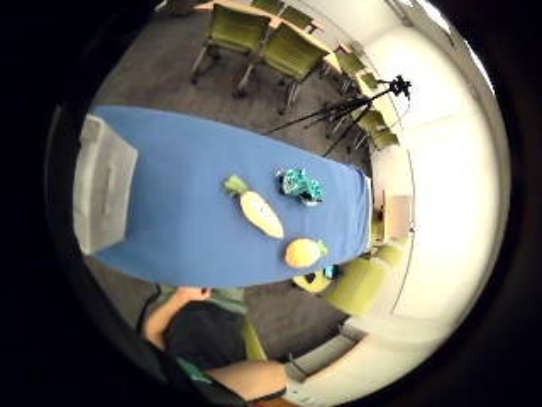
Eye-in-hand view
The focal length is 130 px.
Question: The surface at (354,224) further away than the surface at (219,212)?
[A] Yes
[B] No
Answer: A

Question: In terms of distance from the camera, does the surface at (368,116) exceed the surface at (224,245)?
[A] Yes
[B] No
Answer: A

Question: How far away does the surface at (298,114) sit from the point where this was shot?
[A] 323.2 centimetres
[B] 150.7 centimetres
Answer: B

Question: Judging by depth only, is the surface at (209,241) nearer to the viewer than the surface at (276,87)?
[A] No
[B] Yes
Answer: B

Question: How far is the surface at (368,116) away from the surface at (209,241)?
[A] 108.3 centimetres
[B] 207.4 centimetres
Answer: B

